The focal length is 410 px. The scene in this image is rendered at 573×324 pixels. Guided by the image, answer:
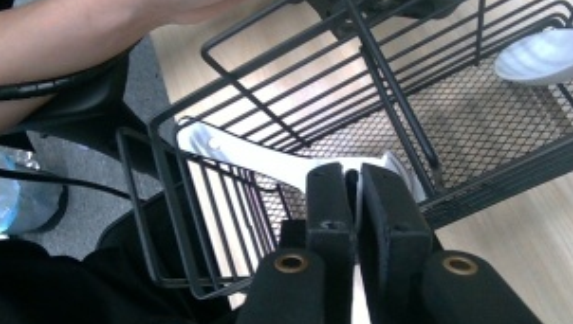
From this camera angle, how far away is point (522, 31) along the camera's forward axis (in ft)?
0.80

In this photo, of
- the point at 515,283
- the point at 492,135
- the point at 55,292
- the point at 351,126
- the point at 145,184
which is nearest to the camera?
the point at 515,283

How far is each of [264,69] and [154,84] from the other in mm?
977

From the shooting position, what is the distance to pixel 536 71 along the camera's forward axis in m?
0.20

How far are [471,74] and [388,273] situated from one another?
220mm

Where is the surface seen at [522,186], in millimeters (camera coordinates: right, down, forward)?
(126, 13, 213)

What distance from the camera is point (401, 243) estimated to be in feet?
0.25

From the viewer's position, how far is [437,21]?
276 millimetres

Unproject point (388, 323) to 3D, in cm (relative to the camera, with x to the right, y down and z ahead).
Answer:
(2.0, 3.2, 8.0)

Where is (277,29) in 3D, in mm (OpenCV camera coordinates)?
(-6, -103, 322)

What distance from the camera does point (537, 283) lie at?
0.22 m

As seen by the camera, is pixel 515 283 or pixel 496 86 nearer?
pixel 515 283

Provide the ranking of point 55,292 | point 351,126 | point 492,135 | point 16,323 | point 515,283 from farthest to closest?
point 55,292, point 16,323, point 351,126, point 492,135, point 515,283

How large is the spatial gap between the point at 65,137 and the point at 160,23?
0.21 metres

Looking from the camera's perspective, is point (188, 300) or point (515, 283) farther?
point (188, 300)

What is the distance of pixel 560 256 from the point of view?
21.9 cm

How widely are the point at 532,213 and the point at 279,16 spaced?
0.23 metres

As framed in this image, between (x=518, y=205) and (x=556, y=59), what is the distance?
8.5 centimetres

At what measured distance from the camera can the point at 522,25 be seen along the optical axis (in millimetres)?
252

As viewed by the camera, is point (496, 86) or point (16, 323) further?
point (16, 323)

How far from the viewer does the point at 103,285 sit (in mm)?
368

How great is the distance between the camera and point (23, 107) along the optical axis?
0.33m

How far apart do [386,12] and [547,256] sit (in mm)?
161
